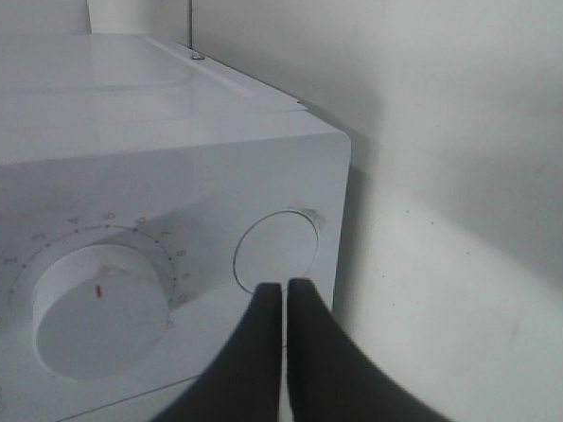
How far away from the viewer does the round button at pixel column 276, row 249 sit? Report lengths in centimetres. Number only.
17

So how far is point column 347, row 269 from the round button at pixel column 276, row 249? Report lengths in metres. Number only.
0.05

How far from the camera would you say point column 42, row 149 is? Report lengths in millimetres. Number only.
128

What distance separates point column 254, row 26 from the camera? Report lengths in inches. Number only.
10

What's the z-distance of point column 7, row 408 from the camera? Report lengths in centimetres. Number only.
15

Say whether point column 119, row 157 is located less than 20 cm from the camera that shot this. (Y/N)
Y.

